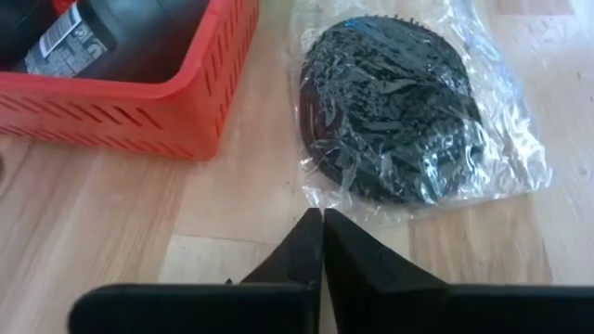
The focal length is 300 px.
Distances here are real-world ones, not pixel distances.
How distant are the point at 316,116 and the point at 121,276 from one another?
9.4 centimetres

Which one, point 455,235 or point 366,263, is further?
point 455,235

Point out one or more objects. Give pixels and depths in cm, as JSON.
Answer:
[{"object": "dark bottle", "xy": [83, 37], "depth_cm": 12.3}]

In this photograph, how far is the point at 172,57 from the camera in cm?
12.5

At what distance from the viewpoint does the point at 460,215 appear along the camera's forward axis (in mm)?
108

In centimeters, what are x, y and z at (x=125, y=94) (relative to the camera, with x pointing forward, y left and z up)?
(9.1, 5.3, 2.3)

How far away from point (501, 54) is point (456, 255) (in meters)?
0.10

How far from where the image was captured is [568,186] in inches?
4.28

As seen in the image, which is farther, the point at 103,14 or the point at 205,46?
the point at 103,14

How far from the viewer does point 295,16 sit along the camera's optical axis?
15.4cm

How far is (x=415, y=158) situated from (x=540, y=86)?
73mm

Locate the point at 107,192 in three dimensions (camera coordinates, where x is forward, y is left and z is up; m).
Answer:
(0.121, 0.078, -0.009)

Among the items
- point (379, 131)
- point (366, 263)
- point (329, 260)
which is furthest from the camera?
point (379, 131)

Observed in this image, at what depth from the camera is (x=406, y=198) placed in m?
0.11

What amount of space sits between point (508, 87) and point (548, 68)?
25 mm

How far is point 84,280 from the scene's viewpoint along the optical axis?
0.350ft

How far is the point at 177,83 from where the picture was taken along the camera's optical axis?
9.2 centimetres

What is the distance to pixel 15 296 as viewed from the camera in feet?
0.35
